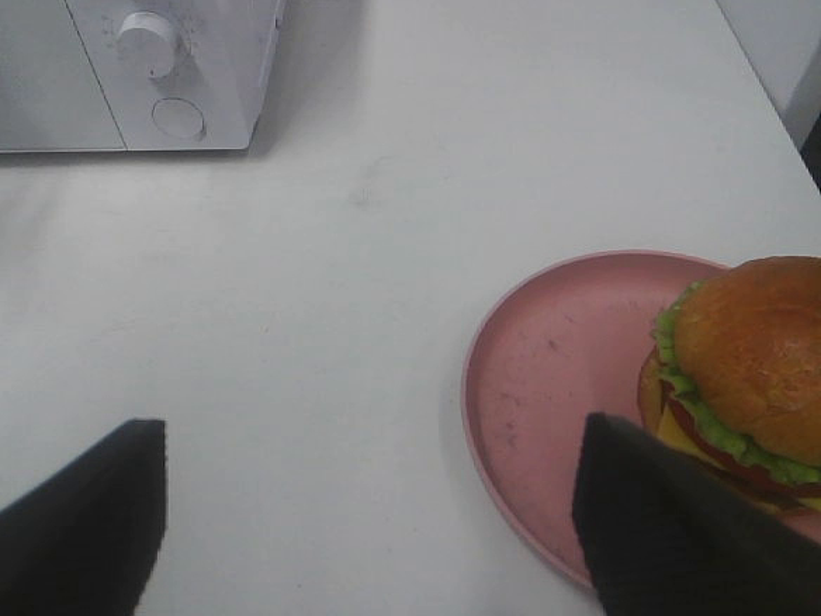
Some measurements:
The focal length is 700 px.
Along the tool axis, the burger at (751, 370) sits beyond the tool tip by 13.2 cm.
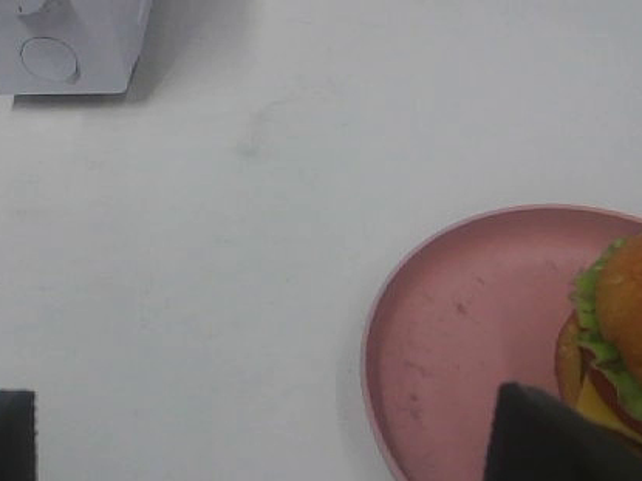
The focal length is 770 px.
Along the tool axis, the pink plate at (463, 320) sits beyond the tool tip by 25.2 cm.
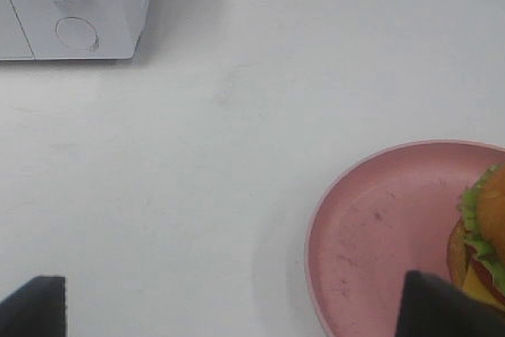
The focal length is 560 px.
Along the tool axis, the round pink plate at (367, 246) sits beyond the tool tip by 23.8 cm.
